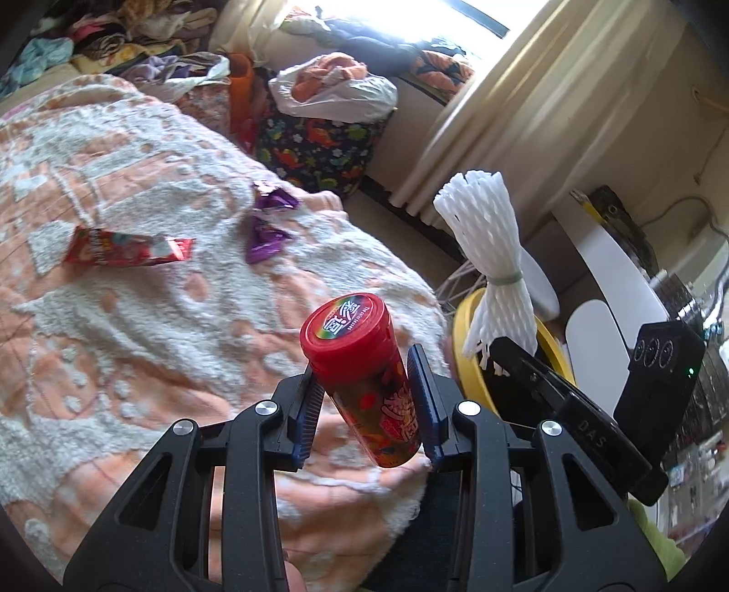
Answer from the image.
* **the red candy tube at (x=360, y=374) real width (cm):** 3
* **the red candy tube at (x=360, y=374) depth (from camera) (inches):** 4
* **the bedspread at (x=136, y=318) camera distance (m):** 0.14
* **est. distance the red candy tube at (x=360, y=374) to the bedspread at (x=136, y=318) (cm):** 15
